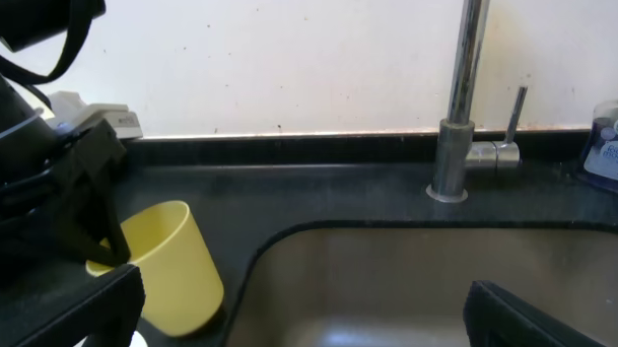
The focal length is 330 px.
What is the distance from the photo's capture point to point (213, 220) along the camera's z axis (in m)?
0.401

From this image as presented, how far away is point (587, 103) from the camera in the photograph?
0.457m

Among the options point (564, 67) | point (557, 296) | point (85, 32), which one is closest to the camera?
point (85, 32)

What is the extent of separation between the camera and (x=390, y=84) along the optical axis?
1.518 ft

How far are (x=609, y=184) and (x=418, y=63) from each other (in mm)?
275

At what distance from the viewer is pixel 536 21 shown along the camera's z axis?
0.418m

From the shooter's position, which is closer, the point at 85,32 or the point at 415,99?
the point at 85,32

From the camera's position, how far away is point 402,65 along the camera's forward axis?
45.0cm

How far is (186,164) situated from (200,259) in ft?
1.024

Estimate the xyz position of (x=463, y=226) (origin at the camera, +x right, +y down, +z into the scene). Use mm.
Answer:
(172, 59, 372)

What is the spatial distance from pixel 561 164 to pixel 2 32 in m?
0.602

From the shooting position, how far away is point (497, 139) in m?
0.471

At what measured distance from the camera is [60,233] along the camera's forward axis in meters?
0.191

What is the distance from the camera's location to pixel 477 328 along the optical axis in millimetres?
93

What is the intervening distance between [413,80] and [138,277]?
0.440 metres

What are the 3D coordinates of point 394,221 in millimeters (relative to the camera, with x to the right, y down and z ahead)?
(97, 55, 379)

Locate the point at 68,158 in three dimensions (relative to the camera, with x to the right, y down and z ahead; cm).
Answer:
(-14.3, -0.9, 19.3)

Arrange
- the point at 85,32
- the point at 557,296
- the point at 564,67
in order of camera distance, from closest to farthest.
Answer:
the point at 85,32 → the point at 557,296 → the point at 564,67

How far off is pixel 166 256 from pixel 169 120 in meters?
0.342

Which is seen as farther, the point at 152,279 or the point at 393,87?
the point at 393,87

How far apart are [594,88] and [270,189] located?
0.455m

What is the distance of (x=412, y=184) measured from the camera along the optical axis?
44.7 centimetres
